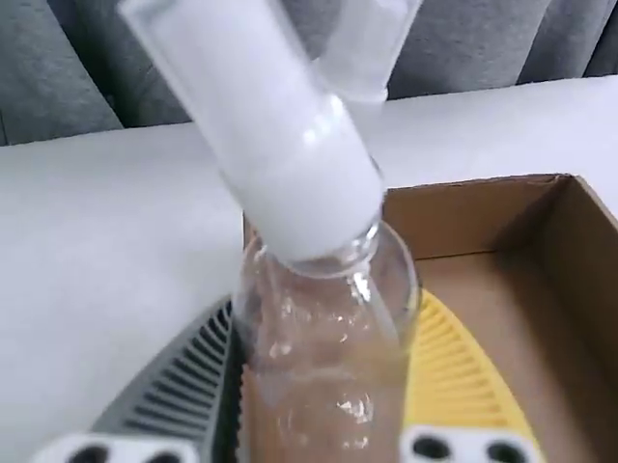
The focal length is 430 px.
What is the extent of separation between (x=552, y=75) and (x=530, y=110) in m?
0.05

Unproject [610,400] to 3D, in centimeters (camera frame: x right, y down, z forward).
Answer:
(12.2, 6.8, 17.6)

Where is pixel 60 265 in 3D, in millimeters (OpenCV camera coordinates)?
(-134, 18, 235)

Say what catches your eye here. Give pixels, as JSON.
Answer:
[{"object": "clear bottle", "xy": [323, 357]}]

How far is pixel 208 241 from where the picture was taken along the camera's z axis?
24.5cm

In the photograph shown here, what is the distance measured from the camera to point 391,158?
0.29 meters

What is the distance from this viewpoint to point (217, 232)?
249mm

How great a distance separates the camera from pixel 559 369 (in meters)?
0.18

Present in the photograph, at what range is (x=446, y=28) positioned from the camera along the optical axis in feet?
0.97

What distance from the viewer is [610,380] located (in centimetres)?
18.0

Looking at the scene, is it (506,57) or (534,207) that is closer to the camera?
(534,207)

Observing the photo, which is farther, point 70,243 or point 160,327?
point 70,243

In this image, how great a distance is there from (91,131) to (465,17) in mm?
267

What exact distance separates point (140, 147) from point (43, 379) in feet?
0.56

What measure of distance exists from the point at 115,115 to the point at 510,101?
11.63 inches

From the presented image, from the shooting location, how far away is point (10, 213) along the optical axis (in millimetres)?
262

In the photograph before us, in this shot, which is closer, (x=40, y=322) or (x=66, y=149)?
(x=40, y=322)

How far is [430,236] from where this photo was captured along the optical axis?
21.8 centimetres
